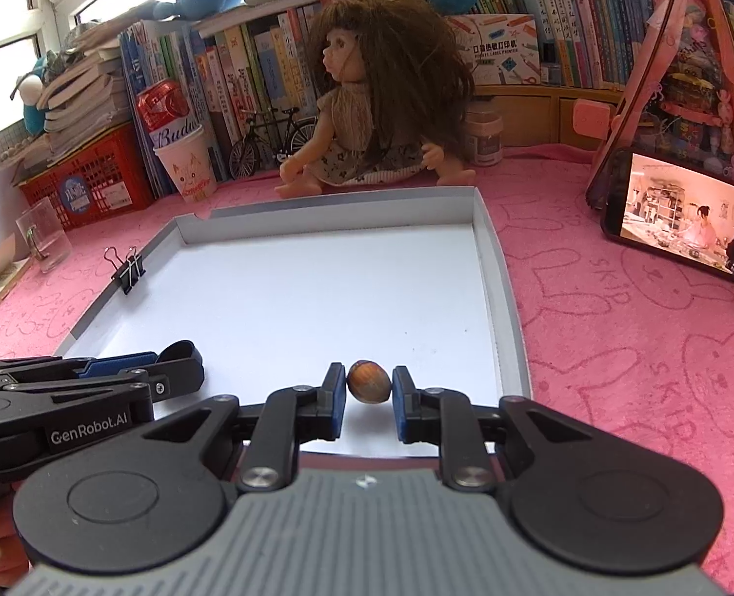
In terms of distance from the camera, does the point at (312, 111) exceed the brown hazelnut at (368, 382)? yes
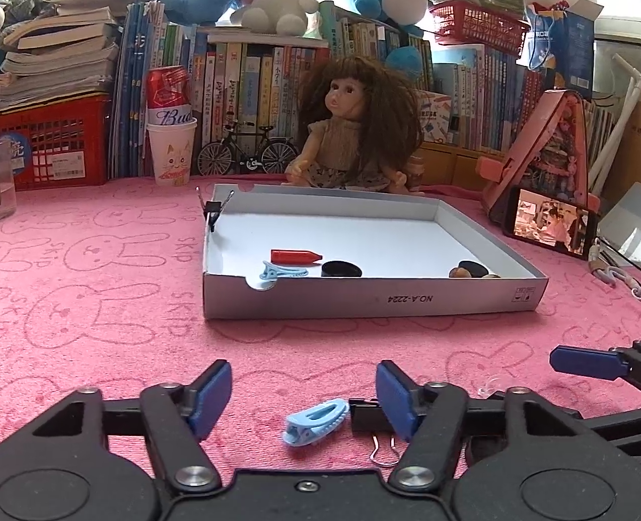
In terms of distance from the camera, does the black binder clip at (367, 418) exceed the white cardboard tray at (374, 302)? no
